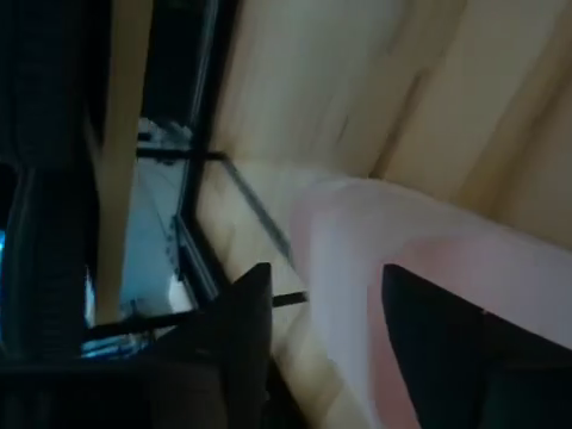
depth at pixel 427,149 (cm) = 19
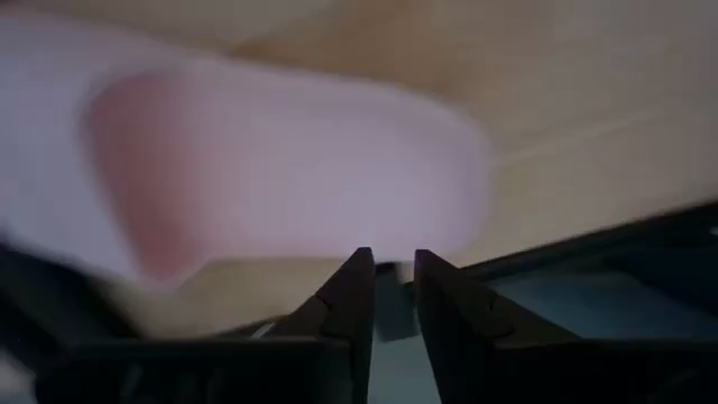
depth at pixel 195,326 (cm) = 25
